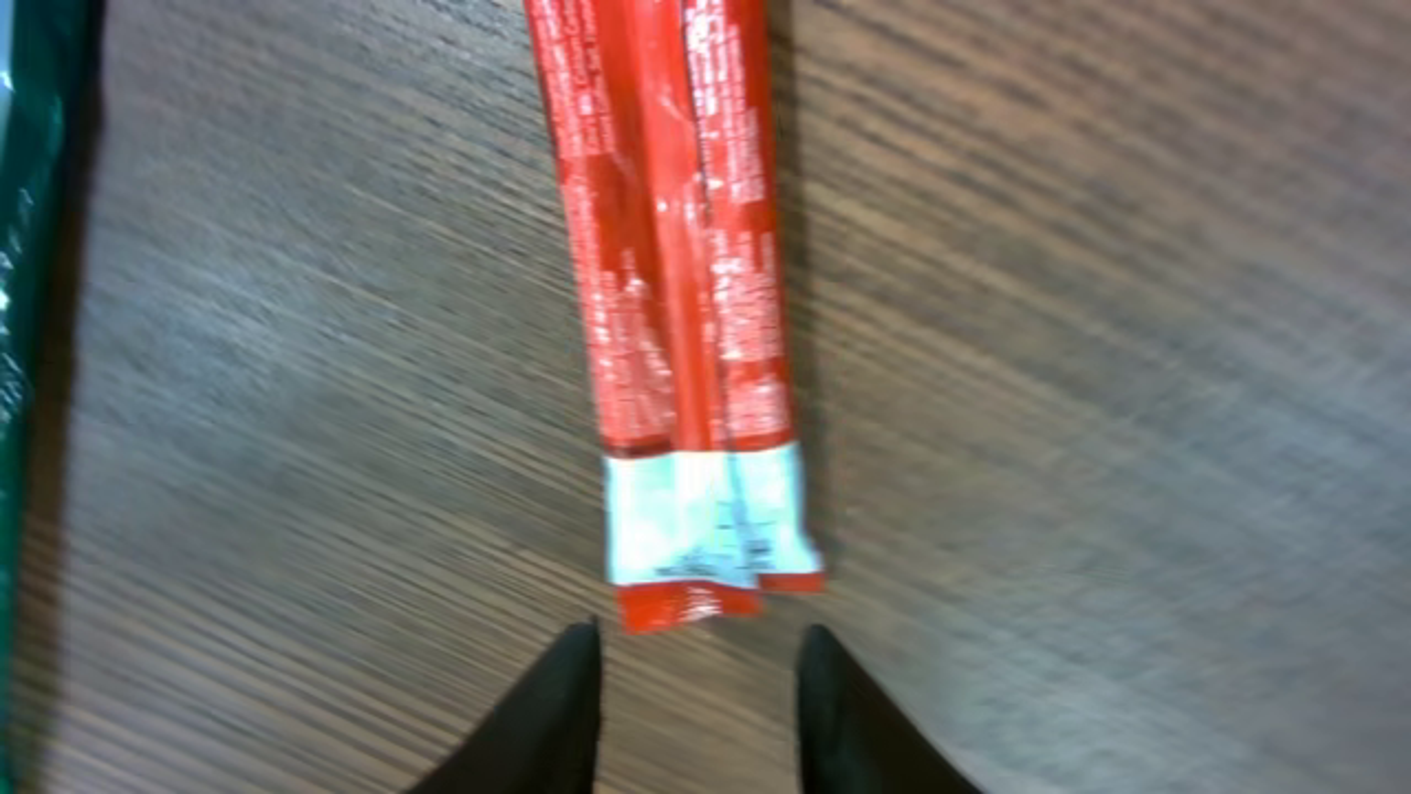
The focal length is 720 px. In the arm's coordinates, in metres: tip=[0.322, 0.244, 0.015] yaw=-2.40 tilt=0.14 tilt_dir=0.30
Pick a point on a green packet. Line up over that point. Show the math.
Green packet: pixel (47, 43)
Going straight down, the gripper lands at: (706, 609)
Offset right in the picture ≈ -0.095 m
Offset up in the picture ≈ 0.077 m
Picture right, in the arm's axes = (cos(yaw), sin(yaw)) = (cos(-2.40), sin(-2.40)) = (-0.737, -0.675)
Picture up, in the arm's axes = (-sin(yaw), cos(yaw)) = (0.675, -0.737)
Move = offset right * picture right + offset up * picture up = -0.095 * (-0.737, -0.675) + 0.077 * (0.675, -0.737) = (0.122, 0.007) m
Target = tip + move = (0.322, 0.244) + (0.122, 0.007) = (0.444, 0.251) m
Length of the move = sqrt(0.122^2 + 0.007^2) = 0.122 m
Lined up already (within 0.02 m)? 0.122 >= 0.02, so no
